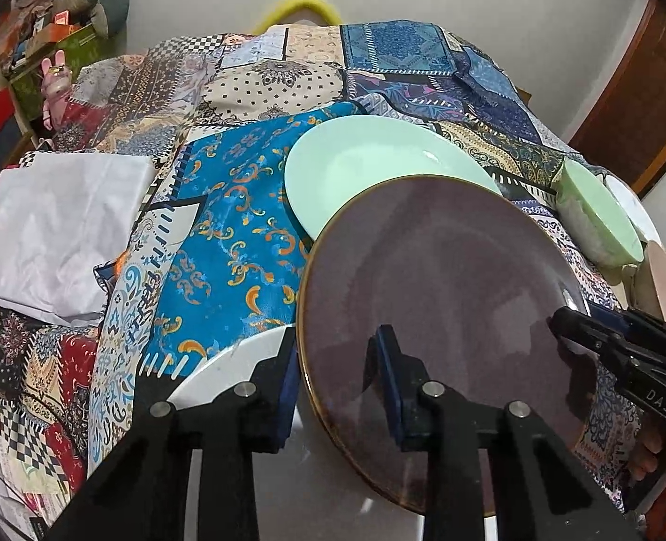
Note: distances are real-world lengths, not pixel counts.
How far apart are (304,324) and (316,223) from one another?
0.075 m

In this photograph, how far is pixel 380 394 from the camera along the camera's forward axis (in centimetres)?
10.8

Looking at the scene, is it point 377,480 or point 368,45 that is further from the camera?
point 368,45

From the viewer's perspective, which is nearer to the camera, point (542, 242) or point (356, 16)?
point (542, 242)

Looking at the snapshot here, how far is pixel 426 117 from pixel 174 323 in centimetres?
33.8

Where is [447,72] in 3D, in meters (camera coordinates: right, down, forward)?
(0.254, -0.442, 0.495)

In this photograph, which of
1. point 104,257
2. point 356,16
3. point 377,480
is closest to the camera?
point 377,480

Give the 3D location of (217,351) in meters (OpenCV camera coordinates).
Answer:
(-0.056, 0.040, 0.129)

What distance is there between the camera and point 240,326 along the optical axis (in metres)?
0.138

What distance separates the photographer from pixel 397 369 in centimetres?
8.8

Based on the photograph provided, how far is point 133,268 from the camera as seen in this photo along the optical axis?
19.3 cm

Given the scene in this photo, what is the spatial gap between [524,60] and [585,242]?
71.84 inches

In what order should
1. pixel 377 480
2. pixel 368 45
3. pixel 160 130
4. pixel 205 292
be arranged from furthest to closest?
pixel 368 45 → pixel 160 130 → pixel 205 292 → pixel 377 480

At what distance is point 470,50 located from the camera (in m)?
0.506

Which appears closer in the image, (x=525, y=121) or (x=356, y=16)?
(x=525, y=121)

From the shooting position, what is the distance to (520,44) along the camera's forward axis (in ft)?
3.366

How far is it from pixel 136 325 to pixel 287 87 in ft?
1.306

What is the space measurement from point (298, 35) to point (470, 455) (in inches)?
30.83

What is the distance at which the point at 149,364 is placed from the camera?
126 millimetres

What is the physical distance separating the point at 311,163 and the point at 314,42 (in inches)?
21.57

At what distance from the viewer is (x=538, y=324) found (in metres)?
0.145

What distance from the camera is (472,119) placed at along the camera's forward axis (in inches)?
13.18

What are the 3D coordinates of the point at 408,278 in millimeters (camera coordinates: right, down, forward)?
(38, 4, 142)
